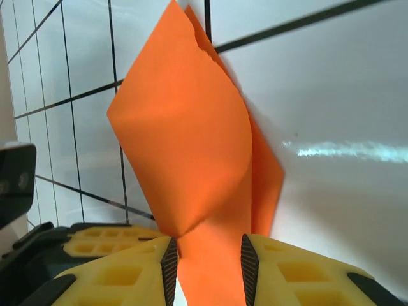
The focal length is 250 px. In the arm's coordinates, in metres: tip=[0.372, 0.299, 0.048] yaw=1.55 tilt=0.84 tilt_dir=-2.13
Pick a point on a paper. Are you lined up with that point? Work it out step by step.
Paper: pixel (191, 141)
Going straight down, the gripper lands at: (261, 224)
Error right in the image ≈ -0.041 m
Error up in the image ≈ 0.039 m
Image right, in the arm's axes = (cos(yaw), sin(yaw)) = (cos(1.55), sin(1.55)) = (0.021, 1.000)
Image up, in the arm's axes = (-sin(yaw), cos(yaw)) = (-1.000, 0.021)
Move = error right × image right + error up × image up = -0.041 × (0.021, 1.000) + 0.039 × (-1.000, 0.021) = (-0.040, -0.040) m
Target = tip + move = (0.372, 0.299) + (-0.040, -0.040) = (0.332, 0.259) m
Length of the move = √((-0.040)² + (-0.040)²) = 0.057 m
Lined up (within 0.02 m)? 0.057 ≥ 0.02, so no
